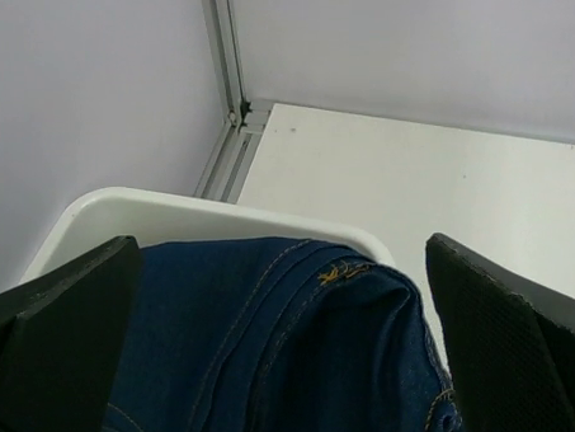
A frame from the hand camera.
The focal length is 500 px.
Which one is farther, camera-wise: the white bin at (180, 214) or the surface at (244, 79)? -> the surface at (244, 79)
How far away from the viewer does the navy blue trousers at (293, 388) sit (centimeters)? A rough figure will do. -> roughly 30 cm
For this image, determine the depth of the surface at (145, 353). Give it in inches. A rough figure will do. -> roughly 14 in
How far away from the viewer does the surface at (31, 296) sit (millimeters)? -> roughly 97 mm
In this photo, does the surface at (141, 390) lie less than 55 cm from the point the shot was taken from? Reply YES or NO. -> YES
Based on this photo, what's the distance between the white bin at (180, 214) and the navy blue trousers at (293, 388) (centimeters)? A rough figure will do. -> roughly 18 cm
